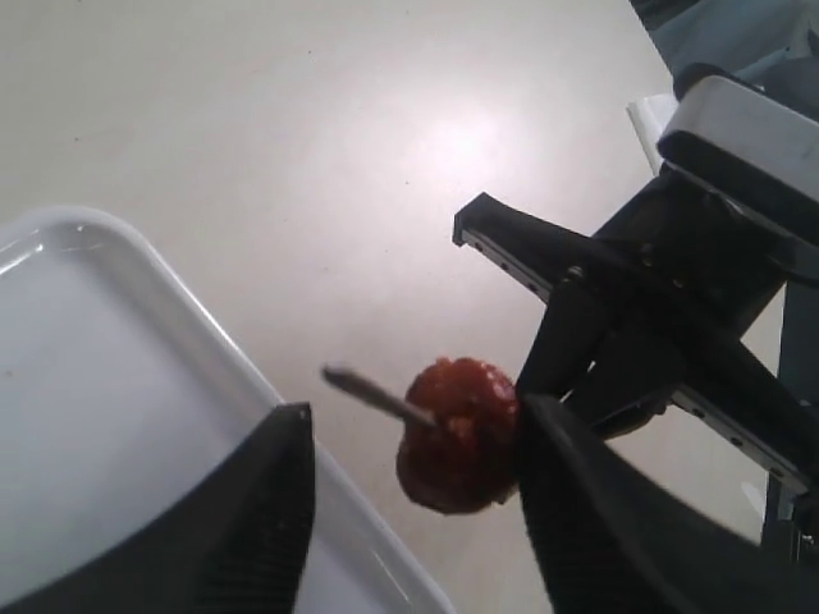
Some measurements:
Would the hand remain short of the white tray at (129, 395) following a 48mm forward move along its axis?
yes
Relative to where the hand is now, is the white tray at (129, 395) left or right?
left
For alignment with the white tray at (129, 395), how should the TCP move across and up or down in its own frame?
left 103mm, down 49mm
